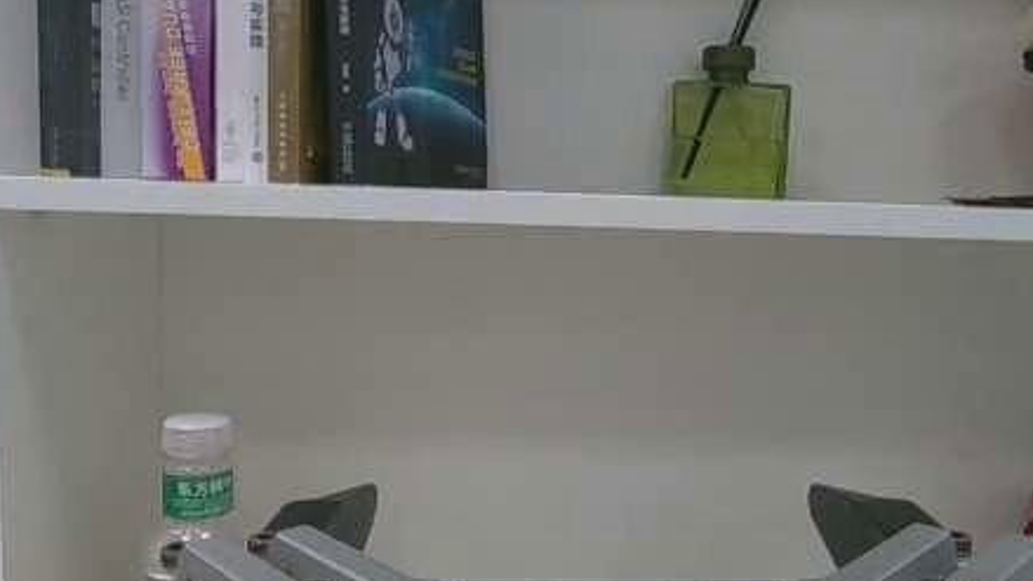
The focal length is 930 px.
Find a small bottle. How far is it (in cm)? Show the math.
Location: (728, 123)
Edge pixels: (671, 117), (789, 126)
Span in the image = sqrt((789 - 671)^2 + (126 - 117)^2) = 118 px
Actual span: about 9.0 cm
Depth = focal length * actual span / span in the image = 930 * 9.0 / 118 = 70.9 cm
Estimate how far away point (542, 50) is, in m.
0.730
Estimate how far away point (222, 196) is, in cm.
50.2
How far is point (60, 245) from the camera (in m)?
0.578
